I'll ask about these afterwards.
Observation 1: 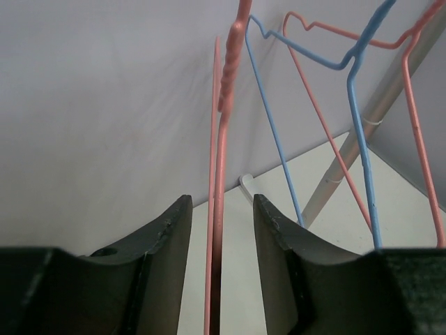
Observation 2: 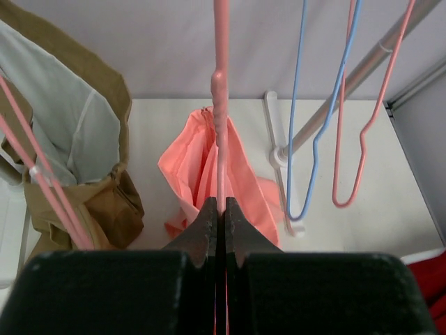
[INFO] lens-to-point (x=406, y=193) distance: 71.3 centimetres
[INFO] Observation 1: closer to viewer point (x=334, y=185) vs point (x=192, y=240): point (x=334, y=185)
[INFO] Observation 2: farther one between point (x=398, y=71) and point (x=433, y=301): point (x=398, y=71)
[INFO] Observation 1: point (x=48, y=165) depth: 32.9 centimetres
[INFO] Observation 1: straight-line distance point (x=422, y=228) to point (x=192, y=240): 52.9 centimetres
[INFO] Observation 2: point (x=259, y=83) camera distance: 67.1 centimetres
